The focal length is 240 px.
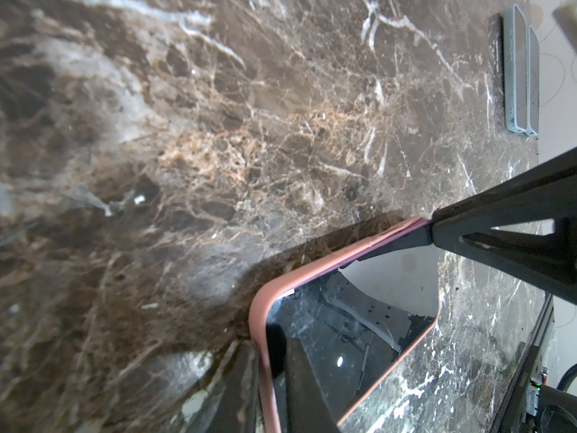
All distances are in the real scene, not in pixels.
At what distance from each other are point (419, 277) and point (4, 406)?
0.650 ft

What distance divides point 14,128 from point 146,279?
5.0 centimetres

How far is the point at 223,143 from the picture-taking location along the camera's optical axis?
0.305 feet

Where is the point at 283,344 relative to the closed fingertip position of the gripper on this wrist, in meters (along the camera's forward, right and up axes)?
(0.005, 0.006, 0.002)

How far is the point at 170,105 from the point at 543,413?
522 millimetres

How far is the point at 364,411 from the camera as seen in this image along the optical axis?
148 millimetres

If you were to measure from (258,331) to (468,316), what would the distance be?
25.5cm

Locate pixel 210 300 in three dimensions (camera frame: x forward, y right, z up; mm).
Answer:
(89, -30, -29)

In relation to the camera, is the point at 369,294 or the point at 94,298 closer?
the point at 94,298

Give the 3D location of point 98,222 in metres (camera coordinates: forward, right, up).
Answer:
(0.068, -0.056, -0.002)

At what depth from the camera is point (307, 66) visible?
4.79 inches

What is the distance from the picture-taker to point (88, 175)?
2.61 inches

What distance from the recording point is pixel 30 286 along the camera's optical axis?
58mm

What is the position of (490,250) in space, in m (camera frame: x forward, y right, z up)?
(0.154, 0.119, -0.019)

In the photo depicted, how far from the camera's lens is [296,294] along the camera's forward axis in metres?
0.103

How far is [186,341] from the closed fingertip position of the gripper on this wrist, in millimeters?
32

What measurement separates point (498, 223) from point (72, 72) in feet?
0.648

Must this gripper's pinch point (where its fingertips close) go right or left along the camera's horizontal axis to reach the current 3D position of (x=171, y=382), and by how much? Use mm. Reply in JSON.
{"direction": "left", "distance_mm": 32}

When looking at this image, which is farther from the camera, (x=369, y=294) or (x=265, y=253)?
(x=369, y=294)

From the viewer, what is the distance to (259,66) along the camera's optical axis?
0.104 metres

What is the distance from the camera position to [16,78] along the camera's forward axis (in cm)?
5.7

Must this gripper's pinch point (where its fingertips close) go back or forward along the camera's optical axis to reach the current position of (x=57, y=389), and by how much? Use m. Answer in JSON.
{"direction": "back", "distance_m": 0.032}

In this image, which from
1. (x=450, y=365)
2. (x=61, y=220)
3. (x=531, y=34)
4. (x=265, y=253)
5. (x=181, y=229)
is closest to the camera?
(x=61, y=220)

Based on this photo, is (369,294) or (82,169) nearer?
(82,169)

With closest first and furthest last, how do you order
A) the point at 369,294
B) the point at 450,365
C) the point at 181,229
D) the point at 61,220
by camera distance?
the point at 61,220
the point at 181,229
the point at 369,294
the point at 450,365

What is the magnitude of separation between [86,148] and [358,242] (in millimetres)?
126

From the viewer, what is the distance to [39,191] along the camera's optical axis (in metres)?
0.060
